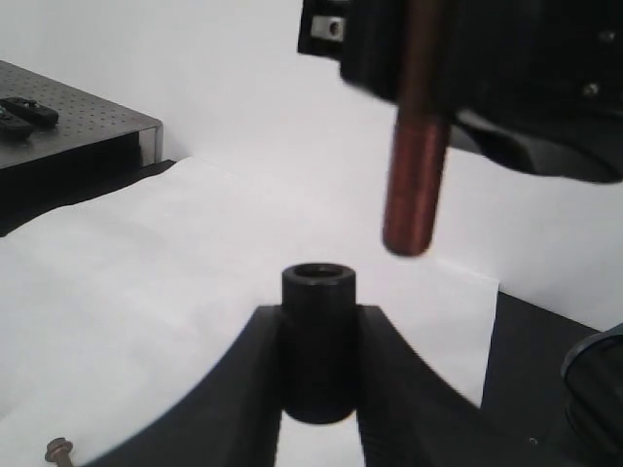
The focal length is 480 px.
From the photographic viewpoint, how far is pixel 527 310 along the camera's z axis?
0.687 meters

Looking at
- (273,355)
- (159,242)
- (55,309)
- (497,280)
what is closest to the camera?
(273,355)

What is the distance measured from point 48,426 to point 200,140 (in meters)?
0.555

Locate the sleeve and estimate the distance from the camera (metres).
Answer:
(320, 293), 0.103 metres

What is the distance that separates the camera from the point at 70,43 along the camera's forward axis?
35.41 inches

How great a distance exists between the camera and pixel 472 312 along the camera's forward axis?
2.126ft

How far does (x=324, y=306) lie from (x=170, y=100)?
82.1 centimetres

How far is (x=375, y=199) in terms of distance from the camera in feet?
2.485

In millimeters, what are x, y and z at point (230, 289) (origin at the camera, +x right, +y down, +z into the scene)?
(-101, 95, 591)

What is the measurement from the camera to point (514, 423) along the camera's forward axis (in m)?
0.495

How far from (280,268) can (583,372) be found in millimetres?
374

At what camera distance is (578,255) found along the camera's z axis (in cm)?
66.2

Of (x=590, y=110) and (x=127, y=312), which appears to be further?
(x=127, y=312)

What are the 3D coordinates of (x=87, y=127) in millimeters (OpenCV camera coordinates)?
(-368, -139, 792)

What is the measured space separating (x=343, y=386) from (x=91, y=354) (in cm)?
43.4

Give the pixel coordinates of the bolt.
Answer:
(414,165)

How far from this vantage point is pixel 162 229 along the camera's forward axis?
67.8 centimetres

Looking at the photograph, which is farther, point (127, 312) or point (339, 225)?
point (339, 225)

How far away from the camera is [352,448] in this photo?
1.410 feet
